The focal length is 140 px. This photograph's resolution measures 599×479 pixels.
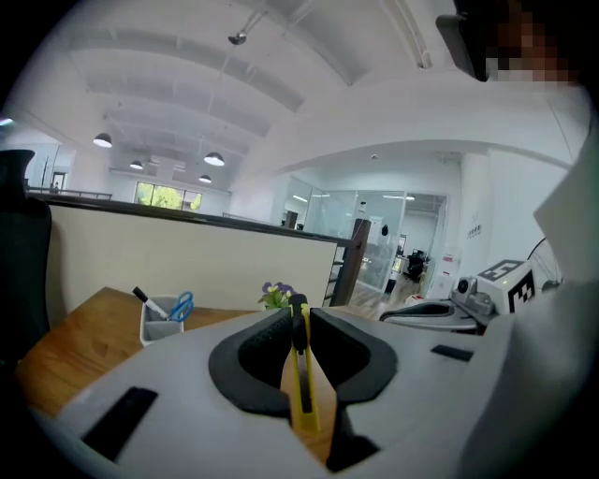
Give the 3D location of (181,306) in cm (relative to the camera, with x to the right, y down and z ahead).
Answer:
(-27.2, 15.2, 24.5)

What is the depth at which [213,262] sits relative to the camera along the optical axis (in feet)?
1.615

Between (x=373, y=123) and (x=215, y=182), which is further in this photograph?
(x=215, y=182)

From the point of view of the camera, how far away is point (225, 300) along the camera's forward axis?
1.755 feet

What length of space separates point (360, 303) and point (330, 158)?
98.24 inches

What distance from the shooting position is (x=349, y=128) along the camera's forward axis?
1.607 meters

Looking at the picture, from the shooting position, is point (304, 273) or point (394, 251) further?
point (394, 251)

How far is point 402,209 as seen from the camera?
2772 millimetres

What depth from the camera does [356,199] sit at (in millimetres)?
3614

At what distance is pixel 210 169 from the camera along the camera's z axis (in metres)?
4.928

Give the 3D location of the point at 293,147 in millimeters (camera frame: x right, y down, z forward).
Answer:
(-156, -1840, 2524)

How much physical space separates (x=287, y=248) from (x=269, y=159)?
3.314 metres

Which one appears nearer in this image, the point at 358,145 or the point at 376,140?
the point at 376,140

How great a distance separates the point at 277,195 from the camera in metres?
3.402

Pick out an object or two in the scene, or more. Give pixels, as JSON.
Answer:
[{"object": "yellow utility knife", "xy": [301, 392]}]

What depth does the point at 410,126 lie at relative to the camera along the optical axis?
1.023 meters

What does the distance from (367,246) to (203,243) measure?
3.526 m

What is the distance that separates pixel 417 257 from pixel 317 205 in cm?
406.1
